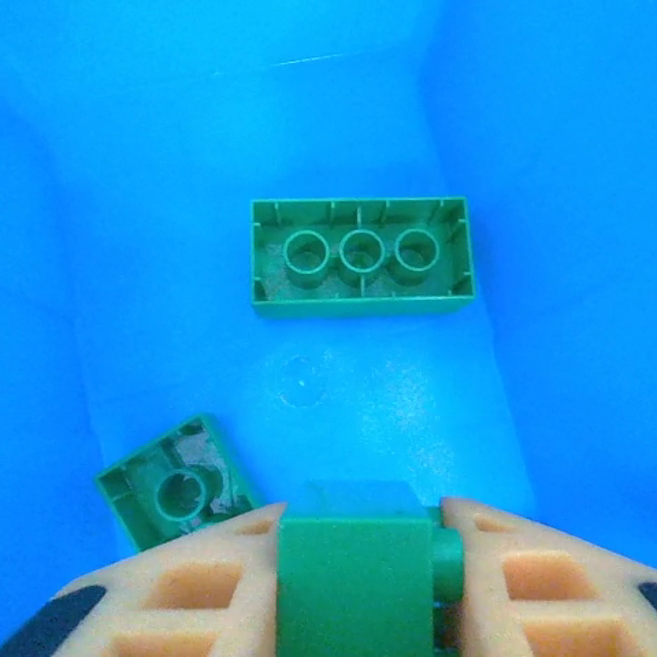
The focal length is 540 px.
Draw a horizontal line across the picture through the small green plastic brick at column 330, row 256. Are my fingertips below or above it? below
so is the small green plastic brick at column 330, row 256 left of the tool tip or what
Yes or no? yes
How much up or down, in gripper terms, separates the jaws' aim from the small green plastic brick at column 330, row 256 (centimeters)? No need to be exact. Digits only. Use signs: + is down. -2
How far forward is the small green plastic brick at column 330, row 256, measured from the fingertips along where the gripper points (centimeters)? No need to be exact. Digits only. 8
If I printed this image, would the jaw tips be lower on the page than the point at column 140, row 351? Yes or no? yes
